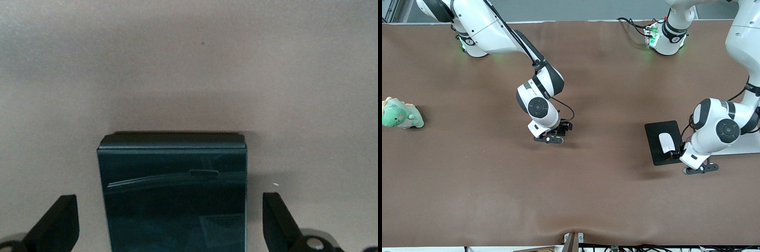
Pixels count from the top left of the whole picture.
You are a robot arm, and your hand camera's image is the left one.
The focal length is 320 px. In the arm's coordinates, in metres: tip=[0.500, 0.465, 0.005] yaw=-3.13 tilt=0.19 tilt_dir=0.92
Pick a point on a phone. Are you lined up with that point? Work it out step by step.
Phone: at (173, 206)
Going straight down, the gripper lands at: (170, 199)
Gap right in the image ≈ 0.003 m
Gap up in the image ≈ 0.003 m
Image right, in the arm's axes = (cos(yaw), sin(yaw)) = (cos(-3.13), sin(-3.13)) = (-1.000, -0.012)
Image up, in the arm's axes = (-sin(yaw), cos(yaw)) = (0.012, -1.000)
Move = gap right * image right + gap up * image up = 0.003 * (-1.000, -0.012) + 0.003 * (0.012, -1.000) = (-0.003, -0.003) m
New position = tip + move = (0.500, 0.465) + (-0.003, -0.003) = (0.497, 0.462) m
Distance to move = sqrt((-0.003)^2 + (-0.003)^2) = 0.004 m
Lined up (within 0.02 m)? 0.004 < 0.02, so yes
